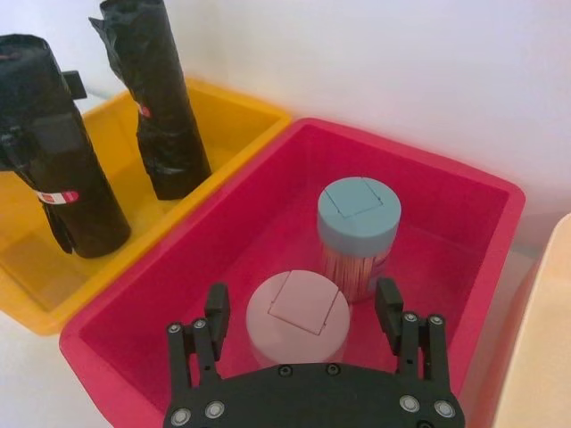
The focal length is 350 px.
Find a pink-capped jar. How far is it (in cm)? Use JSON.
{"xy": [296, 315], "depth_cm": 16.6}
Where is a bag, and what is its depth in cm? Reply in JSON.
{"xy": [53, 152], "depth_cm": 21.7}
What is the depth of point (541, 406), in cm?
20.5
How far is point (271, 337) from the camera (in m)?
0.159
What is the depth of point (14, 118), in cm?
19.1
